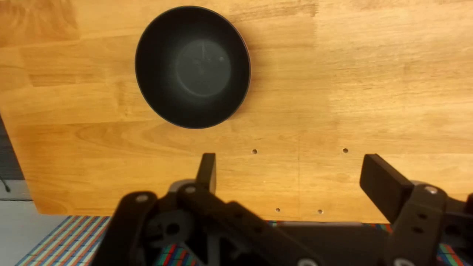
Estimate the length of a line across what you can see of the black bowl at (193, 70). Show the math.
Actual span ~ 17.8 cm
Edge pixels: (135, 67), (249, 67)
Span in pixels = 249 - 135 = 114 px
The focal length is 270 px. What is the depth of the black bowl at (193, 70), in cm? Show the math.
Distance from the camera = focal length * actual span / span in pixels = 270 * 17.8 / 114 = 42.2 cm
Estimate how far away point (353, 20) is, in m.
0.41
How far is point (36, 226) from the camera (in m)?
1.48
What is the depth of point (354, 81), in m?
0.44
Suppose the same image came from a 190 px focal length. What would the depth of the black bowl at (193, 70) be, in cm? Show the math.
Distance from the camera = focal length * actual span / span in pixels = 190 * 17.8 / 114 = 29.7 cm
